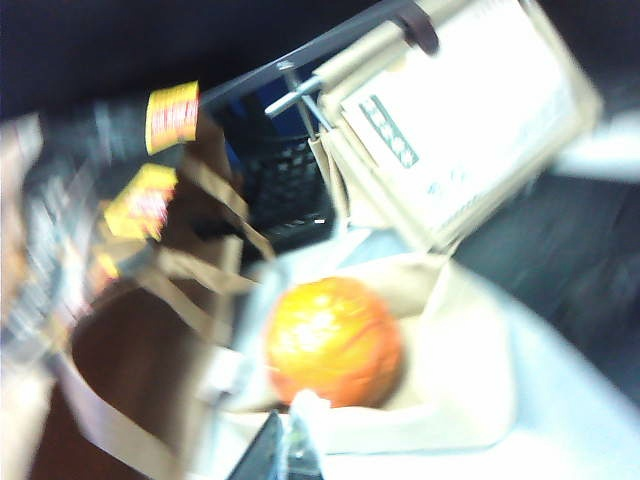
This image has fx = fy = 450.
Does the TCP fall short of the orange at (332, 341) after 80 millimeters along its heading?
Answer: Yep
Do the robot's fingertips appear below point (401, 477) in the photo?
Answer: Nope
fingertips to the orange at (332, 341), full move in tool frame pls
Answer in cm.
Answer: right 1; down 8; forward 11
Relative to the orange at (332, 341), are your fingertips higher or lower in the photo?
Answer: Lower
